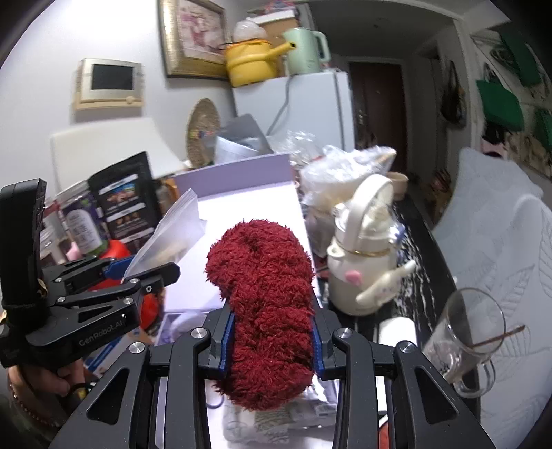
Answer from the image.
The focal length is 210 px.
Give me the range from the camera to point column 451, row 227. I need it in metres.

0.552 meters, roughly.

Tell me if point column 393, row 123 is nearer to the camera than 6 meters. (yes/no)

yes

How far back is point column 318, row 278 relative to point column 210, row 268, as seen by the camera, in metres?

0.263 meters.

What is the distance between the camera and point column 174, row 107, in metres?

Around 0.598 meters.

